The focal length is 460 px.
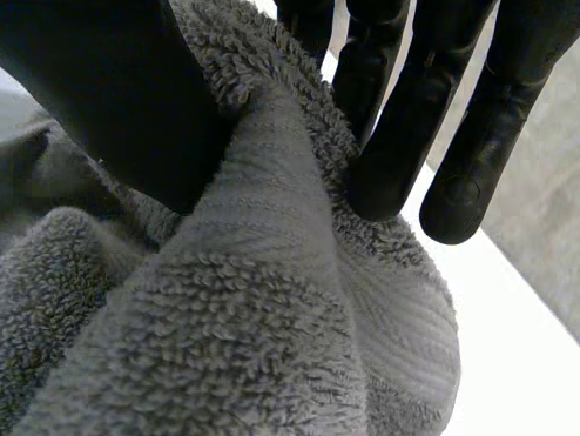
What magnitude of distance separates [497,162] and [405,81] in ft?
0.11

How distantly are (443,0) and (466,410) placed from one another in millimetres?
327

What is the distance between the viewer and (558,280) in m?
0.64

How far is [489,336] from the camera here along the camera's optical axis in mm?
457

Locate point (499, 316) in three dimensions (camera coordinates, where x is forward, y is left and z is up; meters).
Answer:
(0.511, -0.238, -0.112)

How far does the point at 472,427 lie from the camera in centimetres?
33.7

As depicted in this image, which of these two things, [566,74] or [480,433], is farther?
[566,74]

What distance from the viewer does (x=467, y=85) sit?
745mm

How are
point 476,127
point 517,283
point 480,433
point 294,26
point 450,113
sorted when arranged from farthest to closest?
point 450,113 > point 517,283 > point 480,433 > point 294,26 > point 476,127

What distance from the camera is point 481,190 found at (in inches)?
4.53

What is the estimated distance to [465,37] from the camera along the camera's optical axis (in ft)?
0.39

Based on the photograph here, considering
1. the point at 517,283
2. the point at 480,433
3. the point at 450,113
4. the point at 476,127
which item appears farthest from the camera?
the point at 450,113

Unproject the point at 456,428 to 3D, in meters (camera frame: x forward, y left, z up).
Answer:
(0.325, -0.121, -0.153)

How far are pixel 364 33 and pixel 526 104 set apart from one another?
0.05 m

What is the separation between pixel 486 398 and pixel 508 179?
0.42 metres

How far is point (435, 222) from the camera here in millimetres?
120

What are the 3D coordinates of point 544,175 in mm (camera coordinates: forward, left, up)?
(657, -370, 62)

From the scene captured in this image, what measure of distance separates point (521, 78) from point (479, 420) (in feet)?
1.05

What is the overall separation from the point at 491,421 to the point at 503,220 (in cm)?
41.2

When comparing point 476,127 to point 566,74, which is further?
point 566,74

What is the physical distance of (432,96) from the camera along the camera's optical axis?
0.12 meters

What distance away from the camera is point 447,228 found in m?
0.12
